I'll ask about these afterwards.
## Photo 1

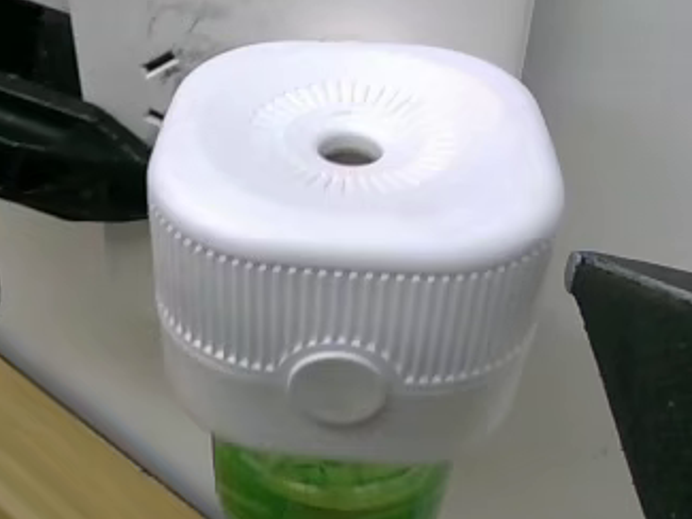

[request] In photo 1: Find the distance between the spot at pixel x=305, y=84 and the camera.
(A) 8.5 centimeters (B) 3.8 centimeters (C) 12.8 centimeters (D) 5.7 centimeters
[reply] C
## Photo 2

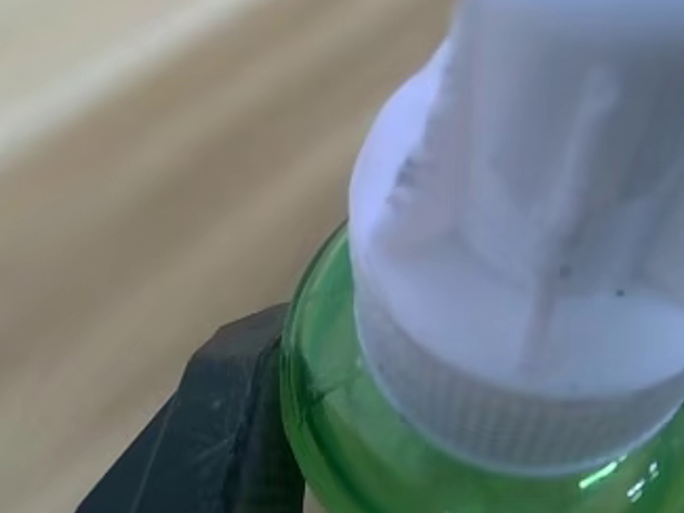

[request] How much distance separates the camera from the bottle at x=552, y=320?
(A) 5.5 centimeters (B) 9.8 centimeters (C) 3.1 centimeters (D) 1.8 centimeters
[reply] A
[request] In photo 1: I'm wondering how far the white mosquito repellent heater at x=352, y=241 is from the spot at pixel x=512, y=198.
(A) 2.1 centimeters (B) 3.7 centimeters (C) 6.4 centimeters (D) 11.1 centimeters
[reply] A
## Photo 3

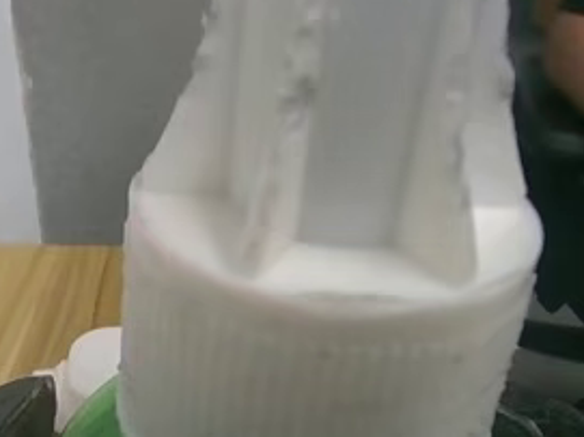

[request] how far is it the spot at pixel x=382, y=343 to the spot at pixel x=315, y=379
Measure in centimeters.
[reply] 0.5 centimeters.
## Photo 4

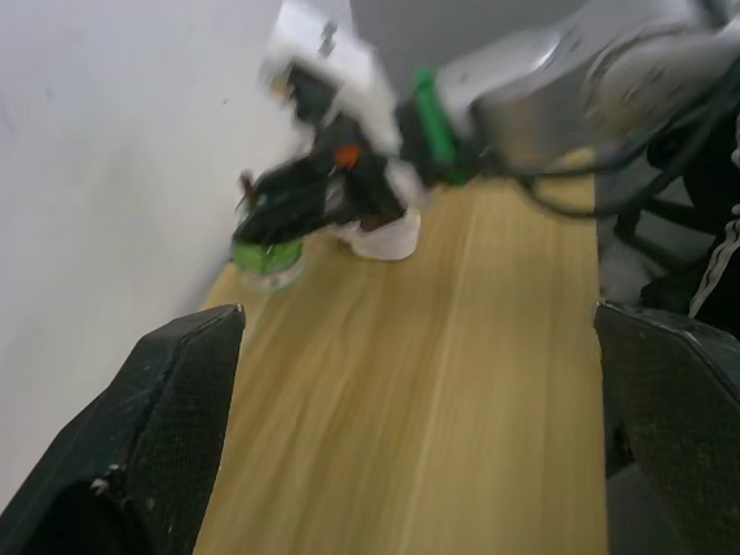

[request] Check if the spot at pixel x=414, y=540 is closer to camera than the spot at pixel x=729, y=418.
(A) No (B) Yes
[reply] A
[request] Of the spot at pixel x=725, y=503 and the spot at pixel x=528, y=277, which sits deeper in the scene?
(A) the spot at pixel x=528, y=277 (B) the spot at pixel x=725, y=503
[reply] A
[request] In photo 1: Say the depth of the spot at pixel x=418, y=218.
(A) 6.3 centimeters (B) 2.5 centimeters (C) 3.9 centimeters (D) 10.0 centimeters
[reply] D
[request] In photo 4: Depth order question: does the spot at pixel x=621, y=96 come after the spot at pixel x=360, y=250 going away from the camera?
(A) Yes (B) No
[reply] B
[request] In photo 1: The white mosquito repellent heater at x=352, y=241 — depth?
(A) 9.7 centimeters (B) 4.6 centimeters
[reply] A
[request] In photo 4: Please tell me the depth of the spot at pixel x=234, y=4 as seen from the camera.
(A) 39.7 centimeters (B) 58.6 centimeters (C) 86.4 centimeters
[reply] A
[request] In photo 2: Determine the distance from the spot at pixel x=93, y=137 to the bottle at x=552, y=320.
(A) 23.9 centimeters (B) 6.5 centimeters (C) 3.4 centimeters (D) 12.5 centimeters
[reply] D
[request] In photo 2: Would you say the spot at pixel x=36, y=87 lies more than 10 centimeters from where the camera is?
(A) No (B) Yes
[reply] B
